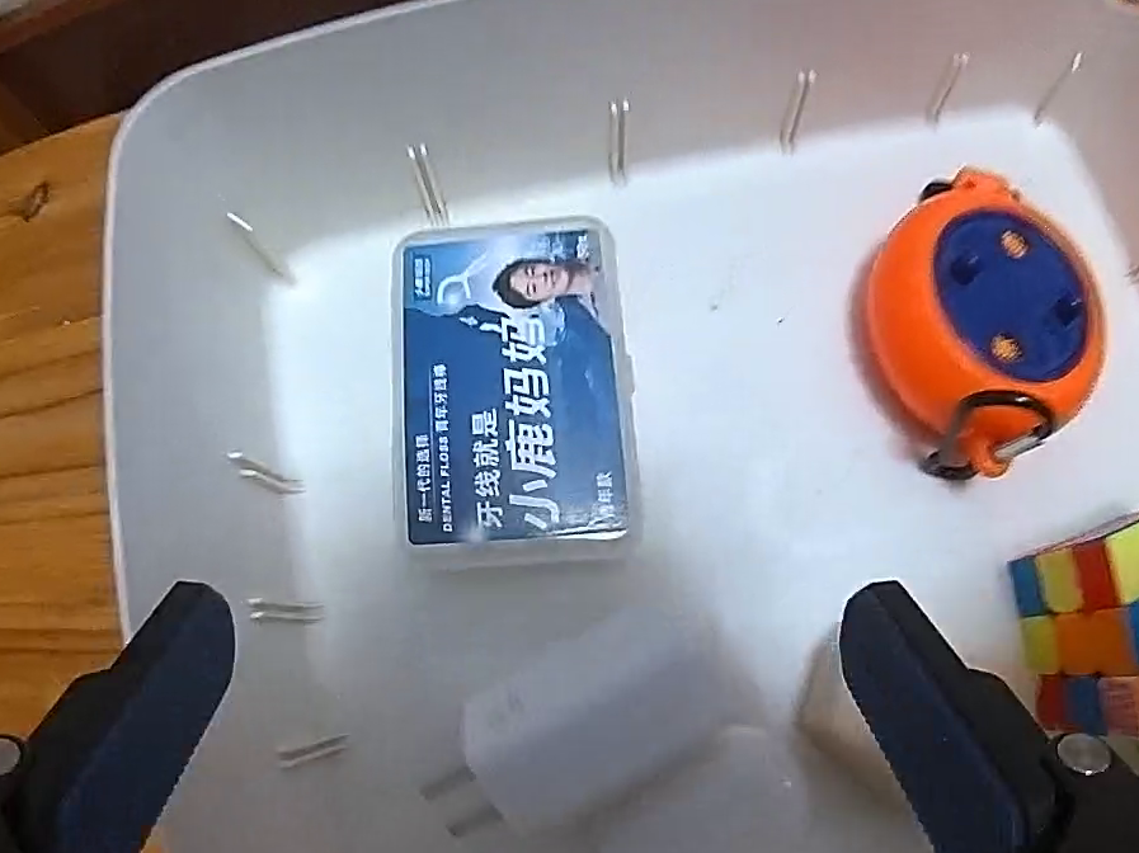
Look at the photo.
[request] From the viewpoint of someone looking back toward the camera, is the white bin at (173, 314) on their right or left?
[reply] Right.
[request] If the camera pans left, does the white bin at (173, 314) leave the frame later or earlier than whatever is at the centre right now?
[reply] Later.
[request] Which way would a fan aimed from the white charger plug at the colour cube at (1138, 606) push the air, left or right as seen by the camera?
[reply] Right.
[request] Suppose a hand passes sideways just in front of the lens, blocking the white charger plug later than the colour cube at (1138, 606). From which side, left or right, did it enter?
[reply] Right.
